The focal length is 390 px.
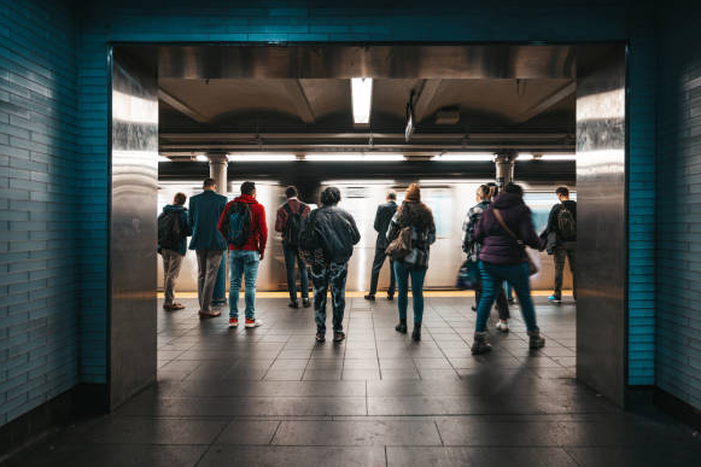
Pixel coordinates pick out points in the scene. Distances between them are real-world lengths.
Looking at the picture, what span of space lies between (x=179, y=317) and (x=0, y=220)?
353cm

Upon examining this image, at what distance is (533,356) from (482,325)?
549 mm

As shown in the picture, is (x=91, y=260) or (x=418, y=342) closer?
(x=91, y=260)

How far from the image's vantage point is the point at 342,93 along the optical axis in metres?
6.40

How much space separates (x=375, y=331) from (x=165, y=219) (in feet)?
11.6

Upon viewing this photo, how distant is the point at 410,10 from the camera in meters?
2.76

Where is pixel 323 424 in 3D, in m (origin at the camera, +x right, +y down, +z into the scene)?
(-0.16, 1.15, 2.37)

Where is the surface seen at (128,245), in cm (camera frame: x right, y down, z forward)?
(-157, 9, 278)

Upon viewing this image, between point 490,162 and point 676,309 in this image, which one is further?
point 490,162

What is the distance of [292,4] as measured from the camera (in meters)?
2.77

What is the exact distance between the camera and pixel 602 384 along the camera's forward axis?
2826mm

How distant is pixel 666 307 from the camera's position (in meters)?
2.63

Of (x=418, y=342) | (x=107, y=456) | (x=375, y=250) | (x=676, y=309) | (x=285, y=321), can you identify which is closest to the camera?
(x=107, y=456)

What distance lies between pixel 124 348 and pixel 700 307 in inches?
146

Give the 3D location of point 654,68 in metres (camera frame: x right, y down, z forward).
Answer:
(2.08, -1.13, 2.72)

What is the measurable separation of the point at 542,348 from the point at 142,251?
3725 millimetres

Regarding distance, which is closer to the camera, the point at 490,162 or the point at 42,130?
the point at 42,130

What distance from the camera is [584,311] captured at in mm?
3056

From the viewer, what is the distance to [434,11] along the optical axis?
2.76 metres

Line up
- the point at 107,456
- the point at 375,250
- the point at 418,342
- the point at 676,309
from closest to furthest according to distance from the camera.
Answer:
the point at 107,456, the point at 676,309, the point at 418,342, the point at 375,250

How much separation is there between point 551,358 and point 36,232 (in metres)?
4.07

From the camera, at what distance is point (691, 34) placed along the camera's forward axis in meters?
2.43

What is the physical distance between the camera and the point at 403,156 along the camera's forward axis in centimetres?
744
